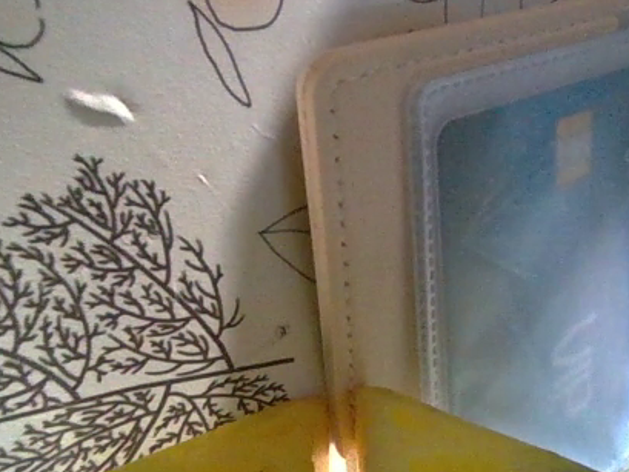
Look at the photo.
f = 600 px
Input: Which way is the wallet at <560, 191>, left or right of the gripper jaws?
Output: right
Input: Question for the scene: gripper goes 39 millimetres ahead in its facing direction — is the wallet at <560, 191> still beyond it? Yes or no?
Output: No
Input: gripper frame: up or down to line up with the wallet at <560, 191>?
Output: Up
